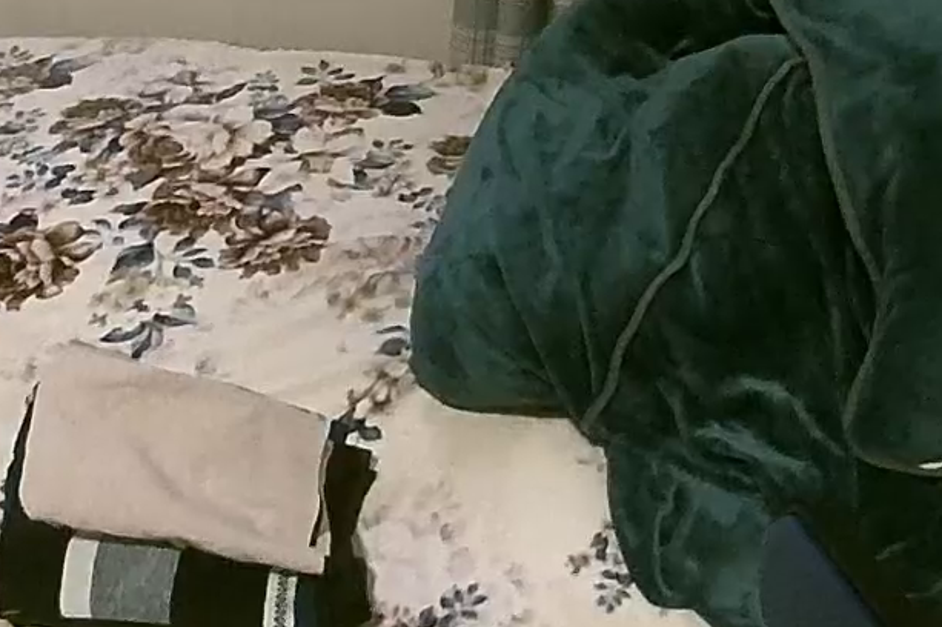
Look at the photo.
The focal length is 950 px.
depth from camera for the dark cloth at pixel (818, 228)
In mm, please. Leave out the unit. 828
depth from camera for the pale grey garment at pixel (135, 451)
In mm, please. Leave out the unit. 723
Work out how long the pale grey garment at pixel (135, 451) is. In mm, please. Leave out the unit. 244
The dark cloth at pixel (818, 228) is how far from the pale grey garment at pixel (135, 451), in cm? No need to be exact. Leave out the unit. 65
